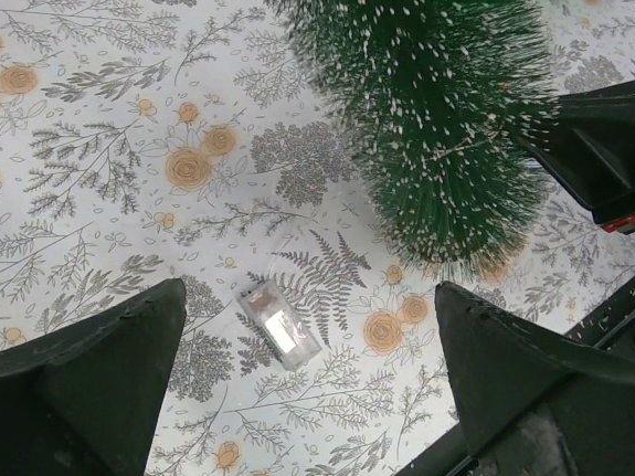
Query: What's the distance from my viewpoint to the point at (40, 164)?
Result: 35.6 cm
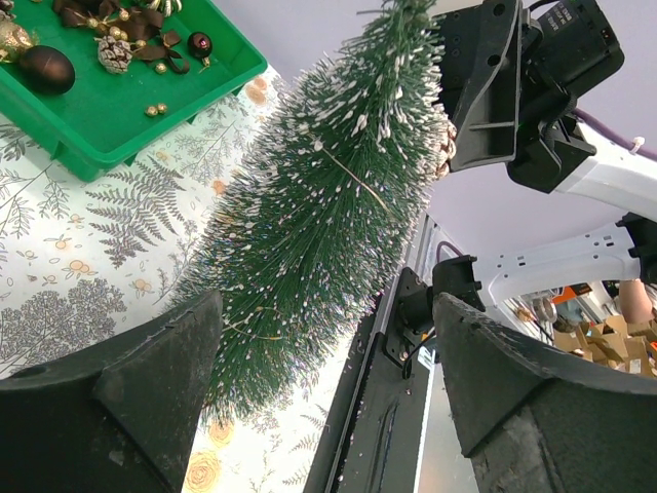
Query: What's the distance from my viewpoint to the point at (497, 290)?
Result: 56.4 cm
